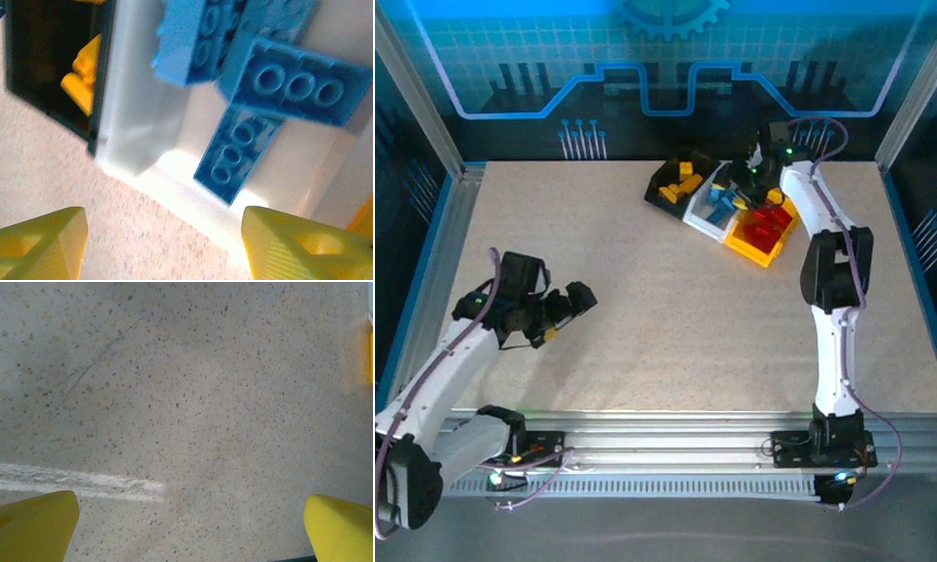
### Please estimate the fingertips' distance from the black bin located at (38, 58).
(A) 0.05 m
(B) 0.19 m
(C) 0.03 m
(D) 0.10 m
(B)

